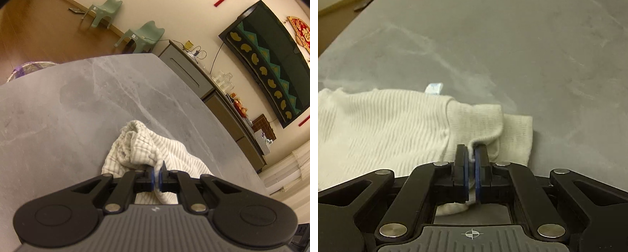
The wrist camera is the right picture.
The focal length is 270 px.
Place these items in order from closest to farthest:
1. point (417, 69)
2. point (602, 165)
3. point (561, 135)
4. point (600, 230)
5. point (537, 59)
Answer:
point (600, 230) → point (602, 165) → point (561, 135) → point (537, 59) → point (417, 69)

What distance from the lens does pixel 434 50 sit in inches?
10.34

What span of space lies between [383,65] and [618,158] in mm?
261

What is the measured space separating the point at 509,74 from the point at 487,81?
17 millimetres

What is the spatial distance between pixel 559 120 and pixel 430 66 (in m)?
0.142

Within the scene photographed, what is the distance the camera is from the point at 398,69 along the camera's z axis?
0.271m

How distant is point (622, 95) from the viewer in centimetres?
13.9

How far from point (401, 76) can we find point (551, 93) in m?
0.154

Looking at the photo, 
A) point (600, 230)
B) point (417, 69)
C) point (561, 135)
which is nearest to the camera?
point (600, 230)

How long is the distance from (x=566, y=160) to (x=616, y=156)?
2.7cm

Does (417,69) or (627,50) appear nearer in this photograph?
(627,50)

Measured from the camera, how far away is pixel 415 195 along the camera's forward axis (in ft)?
0.242

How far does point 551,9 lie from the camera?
22.5cm

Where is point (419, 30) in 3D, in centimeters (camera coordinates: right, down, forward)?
(-6.5, -11.5, 30.7)

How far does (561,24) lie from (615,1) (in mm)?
59

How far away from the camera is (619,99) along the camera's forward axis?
0.455ft

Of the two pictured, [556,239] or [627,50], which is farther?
[627,50]

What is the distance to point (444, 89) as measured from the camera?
21.7 cm

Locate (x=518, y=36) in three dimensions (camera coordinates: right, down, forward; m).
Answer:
(0.039, -0.077, 0.220)

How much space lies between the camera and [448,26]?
0.285 meters

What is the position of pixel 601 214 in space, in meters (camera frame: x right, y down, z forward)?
(0.032, 0.023, 0.060)

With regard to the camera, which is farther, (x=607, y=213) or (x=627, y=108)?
(x=627, y=108)

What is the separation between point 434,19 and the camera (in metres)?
0.310
